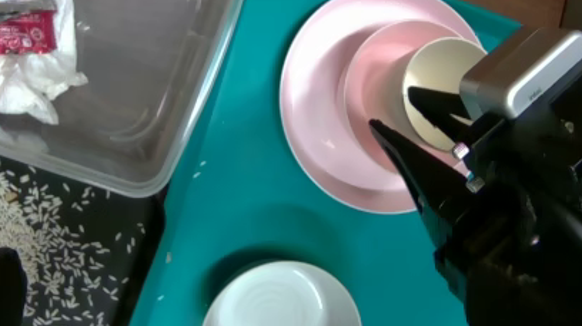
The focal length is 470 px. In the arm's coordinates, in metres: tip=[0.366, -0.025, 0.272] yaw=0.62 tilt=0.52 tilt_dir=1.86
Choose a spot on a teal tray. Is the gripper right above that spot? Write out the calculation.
Teal tray: pixel (251, 214)
Where the gripper would land: (181, 163)
Gap right in the picture ~ 0.057 m
Gap up in the picture ~ -0.041 m
Picture right, in the arm's axes = (cos(yaw), sin(yaw)) = (cos(0.62), sin(0.62)) = (0.814, 0.581)
Picture up, in the arm's axes = (-sin(yaw), cos(yaw)) = (-0.581, 0.814)
Move = gap right * picture right + gap up * picture up = 0.057 * (0.814, 0.581) + (-0.041) * (-0.581, 0.814) = (0.070, 0.000) m
Goal = tip + move = (0.366, -0.025) + (0.070, 0.000) = (0.436, -0.025) m
Distance to move = sqrt(0.070**2 + 0.000**2) = 0.070 m
Lined up (within 0.02 m)? 0.070 >= 0.02, so no
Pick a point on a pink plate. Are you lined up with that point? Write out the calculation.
Pink plate: pixel (358, 182)
Where the gripper would land: (181, 163)
Gap right in the picture ~ 0.144 m
Gap up in the picture ~ -0.015 m
Picture right, in the arm's axes = (cos(yaw), sin(yaw)) = (cos(0.62), sin(0.62)) = (0.814, 0.581)
Picture up, in the arm's axes = (-sin(yaw), cos(yaw)) = (-0.581, 0.814)
Move = gap right * picture right + gap up * picture up = 0.144 * (0.814, 0.581) + (-0.015) * (-0.581, 0.814) = (0.126, 0.071) m
Goal = tip + move = (0.366, -0.025) + (0.126, 0.071) = (0.492, 0.046) m
Distance to move = sqrt(0.126**2 + 0.071**2) = 0.145 m
Lined up (within 0.02 m)? 0.145 >= 0.02, so no
